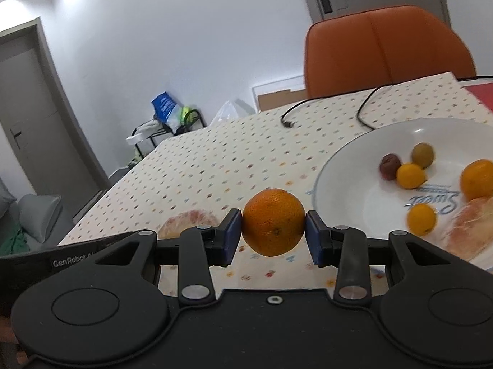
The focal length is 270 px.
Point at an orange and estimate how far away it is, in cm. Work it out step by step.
Position in the image: (274, 216)
Edges: (273, 189), (273, 256)
Apparent size = 256 - 189 = 67 px
Physical size ≈ 3.4 cm
Distance from the camera = focal length * physical size / apparent size = 270 * 3.4 / 67 = 13.7 cm
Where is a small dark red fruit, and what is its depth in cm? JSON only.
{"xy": [390, 164], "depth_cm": 24.8}
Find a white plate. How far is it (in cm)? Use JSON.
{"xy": [352, 195], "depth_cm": 24.1}
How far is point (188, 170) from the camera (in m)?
0.441
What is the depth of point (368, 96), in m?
0.466
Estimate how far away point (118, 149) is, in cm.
241.5
